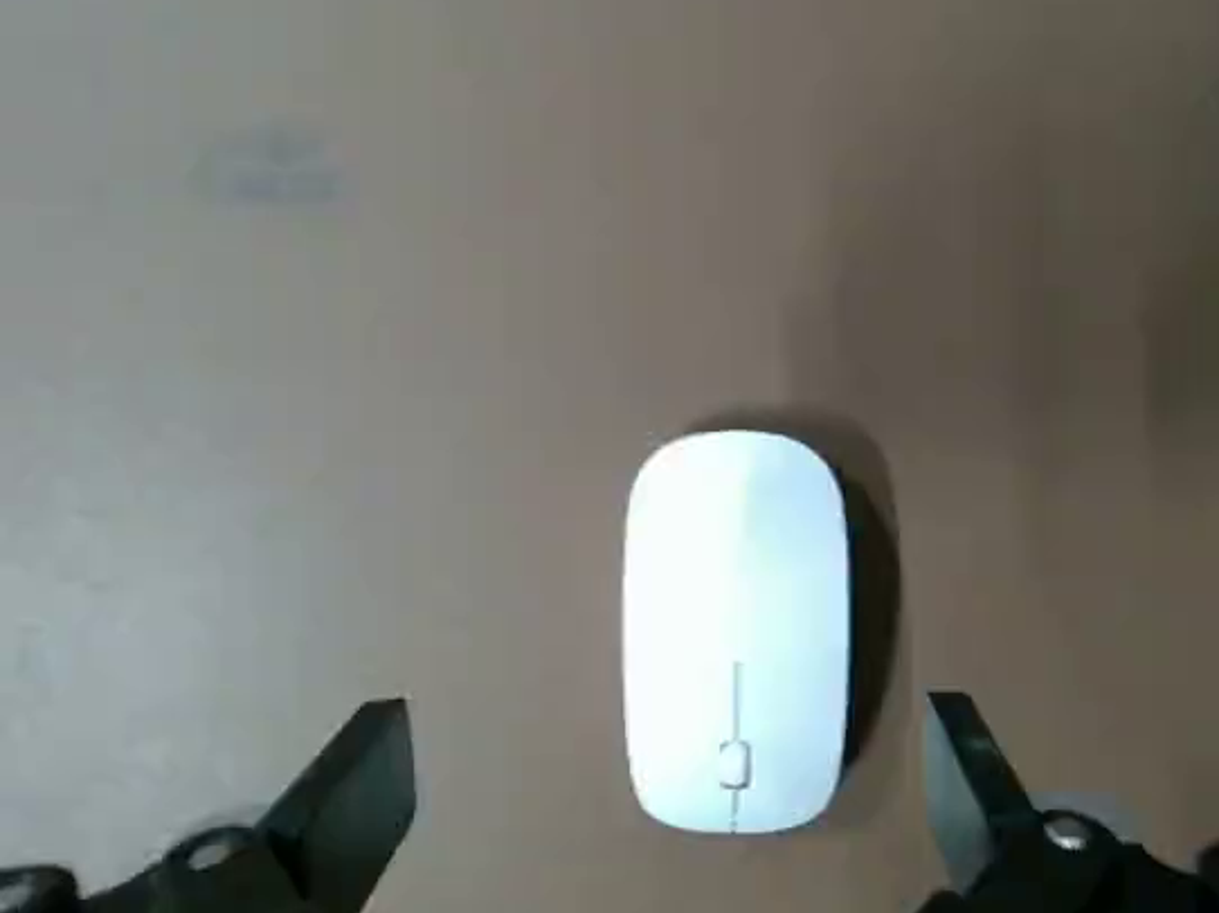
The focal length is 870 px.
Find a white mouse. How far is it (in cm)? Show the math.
Location: (736, 543)
Edge pixels: (736, 432), (736, 833)
Span in the image = 833 - 432 = 401 px
Real span ~ 11.0 cm
Depth = focal length * real span / span in the image = 870 * 11.0 / 401 = 23.9 cm
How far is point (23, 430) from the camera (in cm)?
23.7
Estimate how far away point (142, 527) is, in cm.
24.0
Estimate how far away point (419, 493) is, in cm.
24.0
